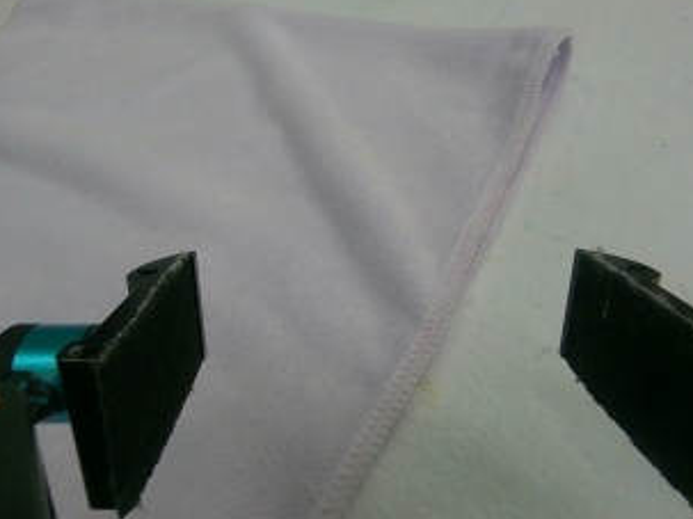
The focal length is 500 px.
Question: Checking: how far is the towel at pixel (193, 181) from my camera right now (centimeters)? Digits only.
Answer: 21.5

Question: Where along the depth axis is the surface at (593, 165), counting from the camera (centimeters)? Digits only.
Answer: 19.9

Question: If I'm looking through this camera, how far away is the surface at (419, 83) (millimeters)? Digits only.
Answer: 250

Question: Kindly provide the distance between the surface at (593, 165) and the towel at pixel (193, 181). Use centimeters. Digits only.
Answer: 16.5

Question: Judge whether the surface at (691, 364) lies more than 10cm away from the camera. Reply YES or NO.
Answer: NO

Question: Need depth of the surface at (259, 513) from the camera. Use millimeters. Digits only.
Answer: 124

